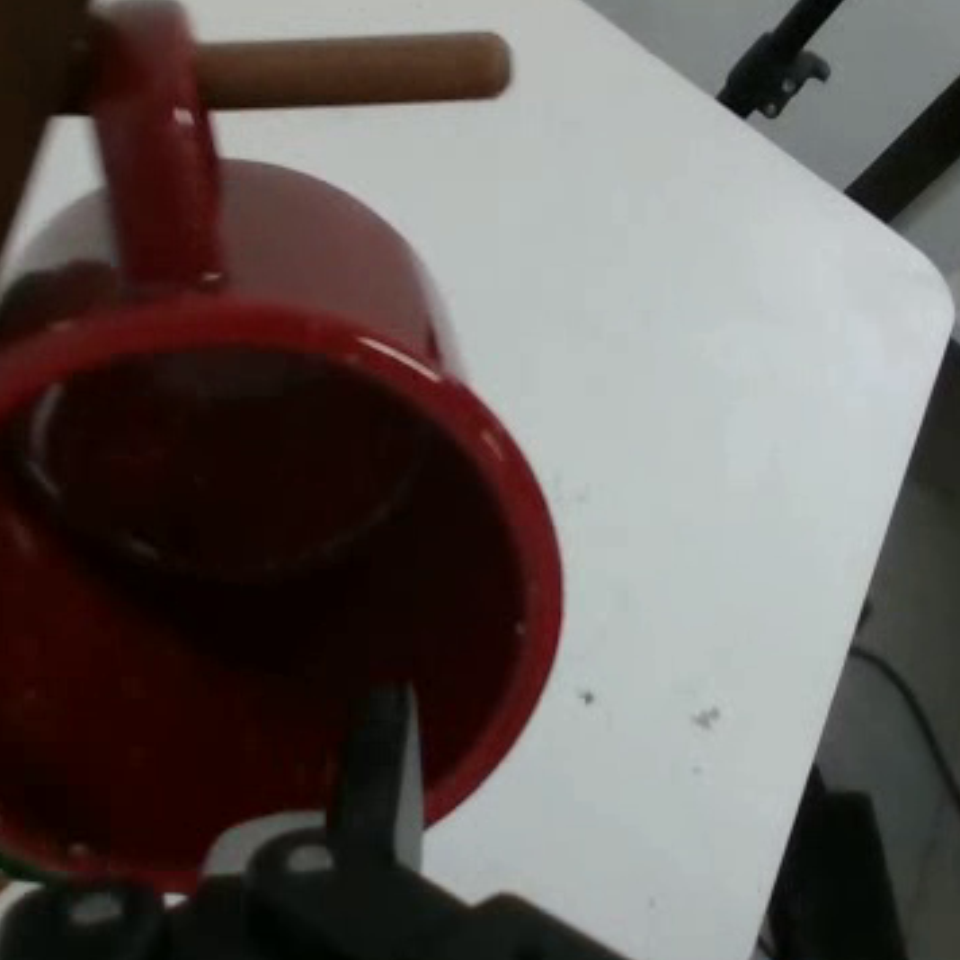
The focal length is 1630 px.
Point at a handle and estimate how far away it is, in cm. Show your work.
Location: (155, 128)
Edge pixels: (101, 155), (207, 134)
Size in pixels = √((207 − 101)² + (155 − 134)²) = 108 px
Physical size ≈ 1.4 cm
Depth = focal length × physical size ÷ size in pixels = 1630 × 1.4 ÷ 108 = 21.1 cm
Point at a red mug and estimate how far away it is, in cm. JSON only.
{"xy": [214, 500], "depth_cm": 30.7}
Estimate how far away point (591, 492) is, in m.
0.582
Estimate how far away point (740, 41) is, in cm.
116.9
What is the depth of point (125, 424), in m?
0.300
